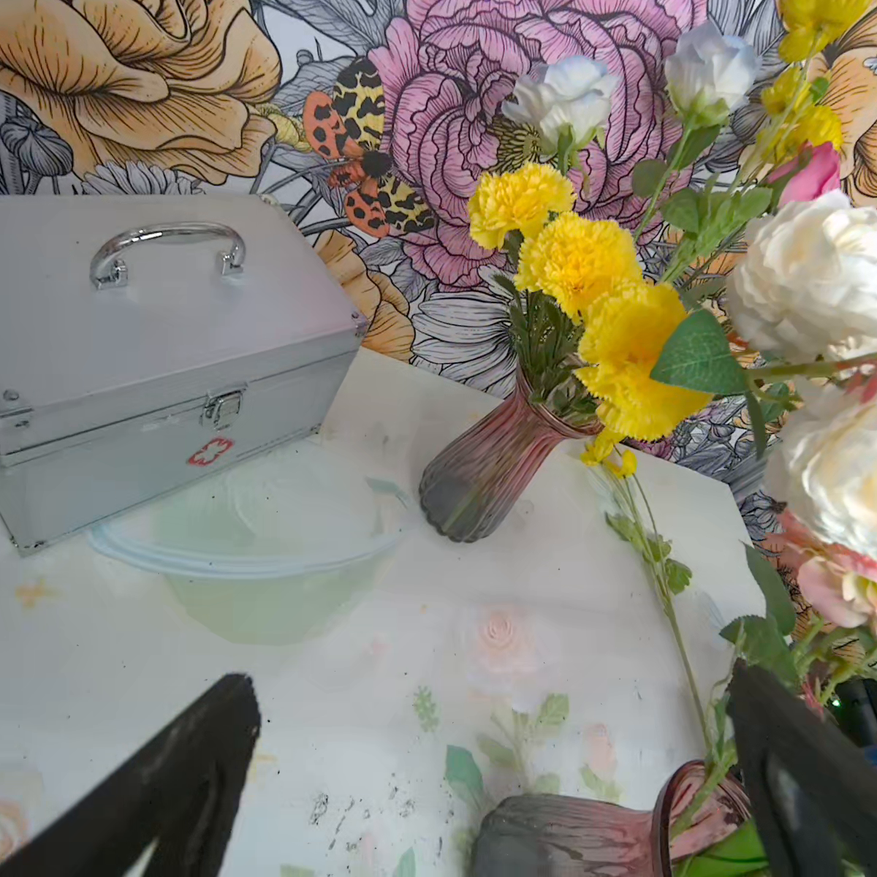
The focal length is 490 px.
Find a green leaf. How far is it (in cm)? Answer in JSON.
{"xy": [696, 363], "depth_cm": 19.6}
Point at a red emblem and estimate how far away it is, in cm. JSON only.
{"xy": [218, 446], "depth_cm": 41.0}
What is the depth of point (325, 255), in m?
0.54
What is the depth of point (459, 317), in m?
0.63
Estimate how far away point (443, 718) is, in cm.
43.8
